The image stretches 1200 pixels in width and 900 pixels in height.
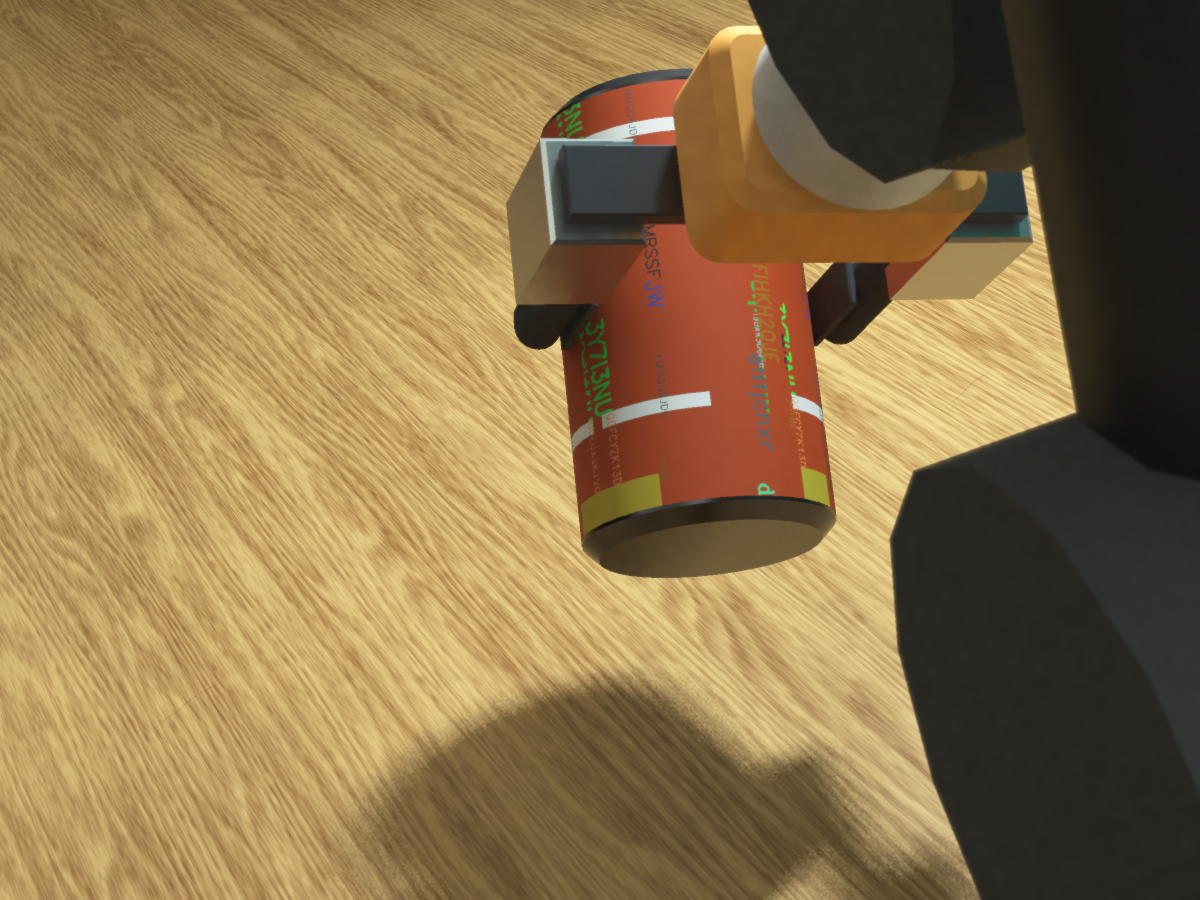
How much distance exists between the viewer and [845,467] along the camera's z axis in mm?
816

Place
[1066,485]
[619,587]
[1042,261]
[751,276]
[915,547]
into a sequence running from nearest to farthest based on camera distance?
[1066,485] → [915,547] → [751,276] → [619,587] → [1042,261]

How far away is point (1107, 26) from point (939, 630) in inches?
4.04

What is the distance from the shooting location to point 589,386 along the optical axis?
62.7cm

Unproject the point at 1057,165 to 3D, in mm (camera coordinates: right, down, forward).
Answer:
(57, -35, 305)

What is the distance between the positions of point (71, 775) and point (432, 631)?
0.390 ft

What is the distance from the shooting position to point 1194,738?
286 millimetres

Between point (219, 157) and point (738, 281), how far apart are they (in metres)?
0.68

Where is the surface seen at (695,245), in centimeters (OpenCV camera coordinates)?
(2.1, -4.5, 54.4)

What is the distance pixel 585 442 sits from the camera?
0.63 meters

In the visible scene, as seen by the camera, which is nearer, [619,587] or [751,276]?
[751,276]

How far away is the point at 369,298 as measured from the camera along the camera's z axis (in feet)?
3.41

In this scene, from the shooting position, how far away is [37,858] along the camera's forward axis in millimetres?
709

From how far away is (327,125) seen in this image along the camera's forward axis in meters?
1.26

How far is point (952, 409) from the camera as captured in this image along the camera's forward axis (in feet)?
2.75

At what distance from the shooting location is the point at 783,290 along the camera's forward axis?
24.86 inches

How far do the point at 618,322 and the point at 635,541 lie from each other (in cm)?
5.6

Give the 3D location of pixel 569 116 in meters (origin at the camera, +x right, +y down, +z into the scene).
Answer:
(-0.008, -0.087, 0.646)

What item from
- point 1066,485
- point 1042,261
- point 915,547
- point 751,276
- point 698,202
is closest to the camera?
point 1066,485

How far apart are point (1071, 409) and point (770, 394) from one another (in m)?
0.23

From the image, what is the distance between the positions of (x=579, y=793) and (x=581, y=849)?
2.6 cm

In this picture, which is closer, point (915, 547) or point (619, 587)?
point (915, 547)

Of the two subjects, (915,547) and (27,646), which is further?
(27,646)
